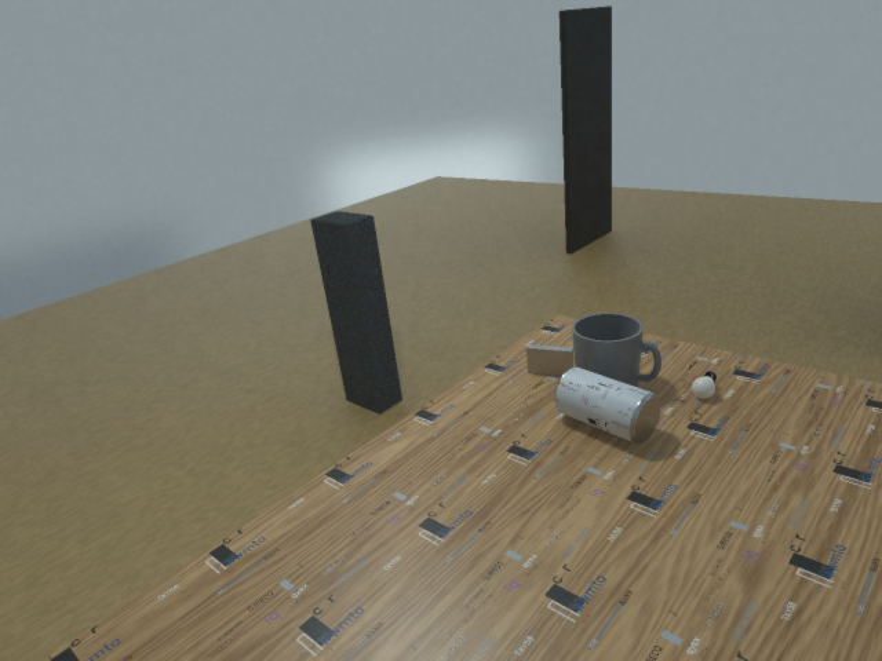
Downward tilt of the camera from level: 24°
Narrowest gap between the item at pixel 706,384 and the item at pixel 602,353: 5 cm
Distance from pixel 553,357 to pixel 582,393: 15 cm
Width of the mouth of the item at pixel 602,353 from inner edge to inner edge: 9 cm
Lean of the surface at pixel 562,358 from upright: 0°
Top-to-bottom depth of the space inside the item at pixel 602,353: 9 cm
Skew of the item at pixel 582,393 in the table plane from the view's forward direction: 40°
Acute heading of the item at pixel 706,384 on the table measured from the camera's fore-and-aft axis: 39°
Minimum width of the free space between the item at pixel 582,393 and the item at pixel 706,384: 9 cm
